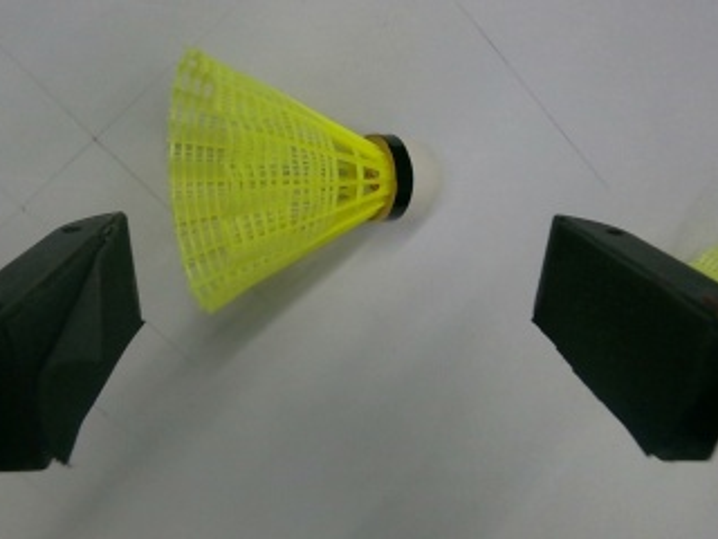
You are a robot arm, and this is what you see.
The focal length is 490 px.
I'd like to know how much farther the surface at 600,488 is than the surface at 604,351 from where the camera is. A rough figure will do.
Around 12cm

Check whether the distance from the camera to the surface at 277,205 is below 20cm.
Yes

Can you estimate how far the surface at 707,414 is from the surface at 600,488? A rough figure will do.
Around 15cm

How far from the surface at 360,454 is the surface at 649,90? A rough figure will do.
Around 18cm

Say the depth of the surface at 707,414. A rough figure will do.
Around 7cm

